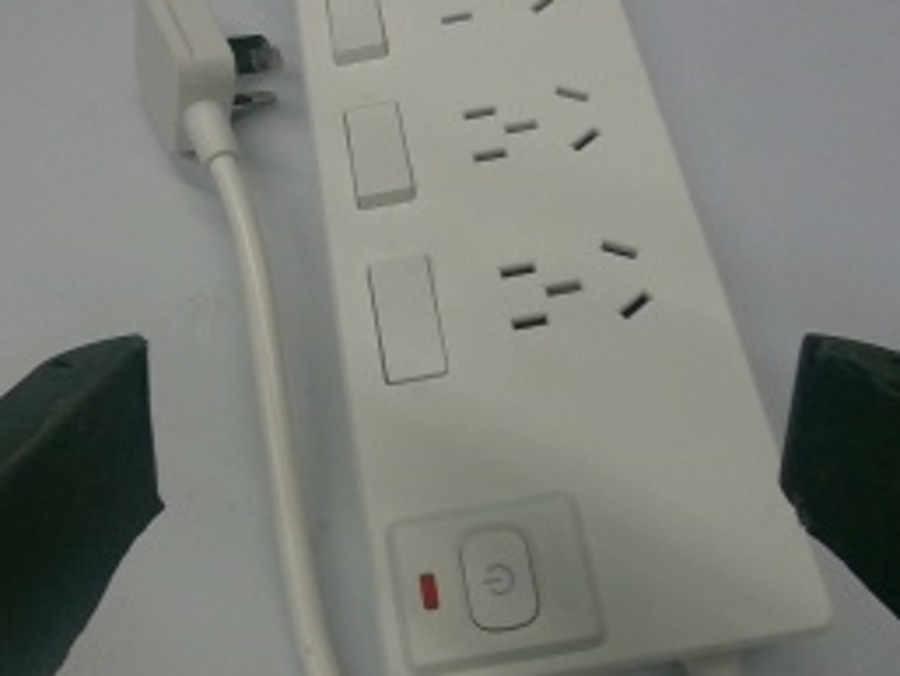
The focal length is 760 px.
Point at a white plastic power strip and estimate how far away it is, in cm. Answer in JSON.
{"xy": [586, 544], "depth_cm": 14.7}
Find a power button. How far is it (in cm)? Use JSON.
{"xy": [495, 548], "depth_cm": 14.8}
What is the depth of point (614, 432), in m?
0.15
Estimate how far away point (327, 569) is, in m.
0.17
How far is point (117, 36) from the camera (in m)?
0.24
